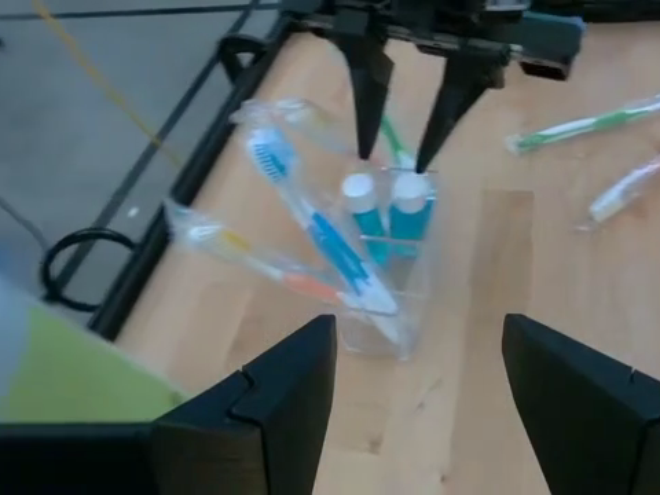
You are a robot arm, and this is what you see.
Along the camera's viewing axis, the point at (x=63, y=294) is 160.4 cm out.
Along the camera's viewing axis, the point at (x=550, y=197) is 38.6 cm out.
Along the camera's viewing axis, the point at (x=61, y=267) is 168.1 cm out.
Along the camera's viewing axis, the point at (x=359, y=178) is 32.4 cm out.
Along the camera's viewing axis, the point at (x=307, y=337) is 9.2 cm out.
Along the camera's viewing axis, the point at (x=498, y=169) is 41.8 cm out.
